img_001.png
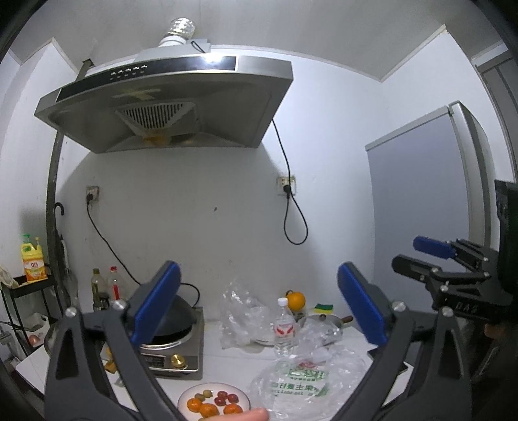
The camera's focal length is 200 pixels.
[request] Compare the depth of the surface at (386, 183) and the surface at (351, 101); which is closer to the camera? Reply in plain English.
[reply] The surface at (386, 183).
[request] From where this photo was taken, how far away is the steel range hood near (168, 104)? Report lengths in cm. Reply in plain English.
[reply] The depth is 57.9 cm.
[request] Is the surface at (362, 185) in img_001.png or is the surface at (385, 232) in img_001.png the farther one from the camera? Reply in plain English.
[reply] The surface at (362, 185) in img_001.png, by depth.
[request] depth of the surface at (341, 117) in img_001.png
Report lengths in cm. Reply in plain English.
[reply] 103.7 cm from the camera.
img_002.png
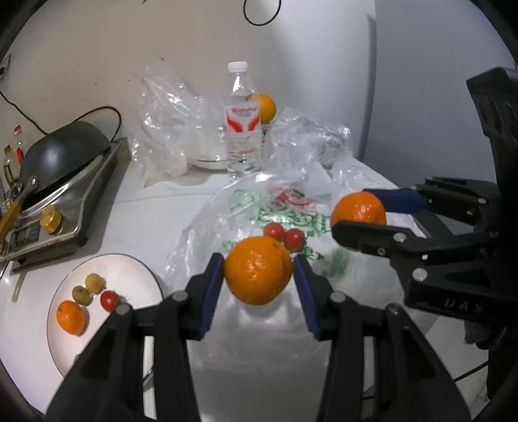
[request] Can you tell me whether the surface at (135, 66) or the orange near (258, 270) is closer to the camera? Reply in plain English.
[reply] Looks like the orange near (258, 270).
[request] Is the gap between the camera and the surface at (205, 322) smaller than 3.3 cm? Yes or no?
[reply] no
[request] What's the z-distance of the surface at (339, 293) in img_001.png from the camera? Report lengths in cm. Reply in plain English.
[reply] The depth is 95.2 cm.
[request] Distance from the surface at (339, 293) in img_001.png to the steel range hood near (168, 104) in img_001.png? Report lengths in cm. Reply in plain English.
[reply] That's roughly 118.7 cm.
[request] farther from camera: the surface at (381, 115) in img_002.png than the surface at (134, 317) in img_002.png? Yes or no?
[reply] yes
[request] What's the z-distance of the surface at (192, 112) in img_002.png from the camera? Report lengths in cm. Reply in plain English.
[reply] The camera is 28.7 cm from the surface at (192, 112) in img_002.png.
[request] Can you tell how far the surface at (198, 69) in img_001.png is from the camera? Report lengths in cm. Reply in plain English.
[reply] The surface at (198, 69) in img_001.png sits about 38.0 cm away.
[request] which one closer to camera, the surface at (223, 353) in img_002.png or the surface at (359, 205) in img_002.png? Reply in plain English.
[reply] The nearer one is the surface at (359, 205) in img_002.png.
